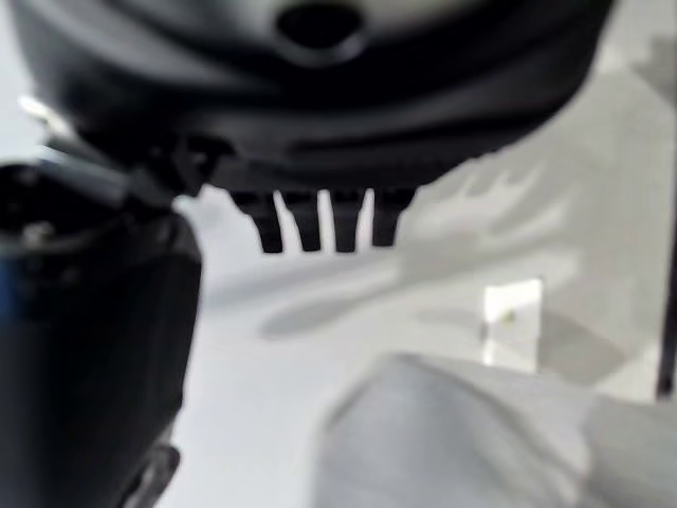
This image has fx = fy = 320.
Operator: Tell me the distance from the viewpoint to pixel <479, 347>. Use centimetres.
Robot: Its depth is about 38.5 cm.
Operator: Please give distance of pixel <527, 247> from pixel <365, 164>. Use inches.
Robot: Somewhere around 15.5 in.
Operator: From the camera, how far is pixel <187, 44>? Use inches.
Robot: 1.6 in from the camera.
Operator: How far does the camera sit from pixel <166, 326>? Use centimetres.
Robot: Roughly 8.0 cm.
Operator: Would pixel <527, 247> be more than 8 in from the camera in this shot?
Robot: yes
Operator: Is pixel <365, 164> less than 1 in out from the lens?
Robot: no
